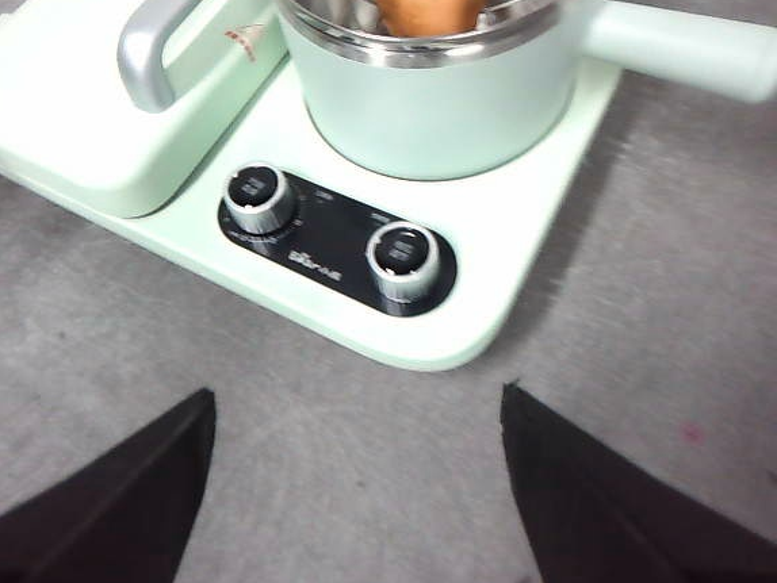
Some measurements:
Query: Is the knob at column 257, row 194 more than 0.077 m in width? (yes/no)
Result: no
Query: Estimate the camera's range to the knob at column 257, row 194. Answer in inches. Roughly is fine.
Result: I'd say 12 in.
